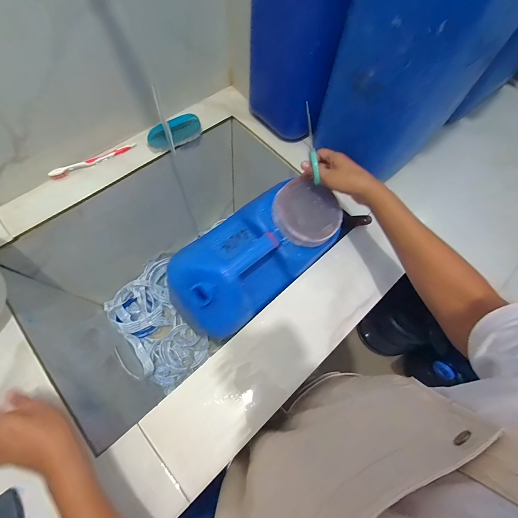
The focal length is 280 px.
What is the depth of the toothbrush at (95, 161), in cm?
59.5
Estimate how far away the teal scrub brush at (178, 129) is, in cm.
62.2
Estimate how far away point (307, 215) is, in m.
0.483
